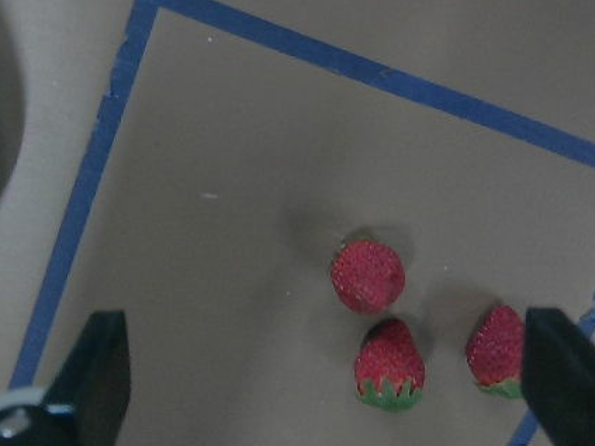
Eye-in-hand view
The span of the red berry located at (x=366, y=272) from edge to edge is 3.0 centimetres.
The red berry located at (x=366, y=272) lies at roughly 26.8 centimetres from the camera.
